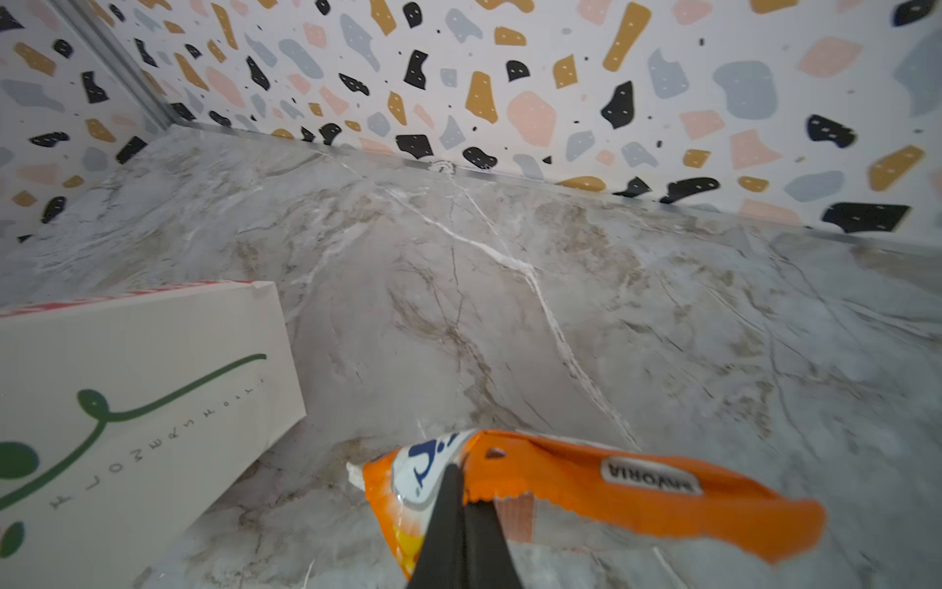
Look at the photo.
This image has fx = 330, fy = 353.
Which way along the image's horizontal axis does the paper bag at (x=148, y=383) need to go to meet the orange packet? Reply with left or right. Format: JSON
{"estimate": "right"}
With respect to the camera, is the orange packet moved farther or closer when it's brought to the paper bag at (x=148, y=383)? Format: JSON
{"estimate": "farther"}
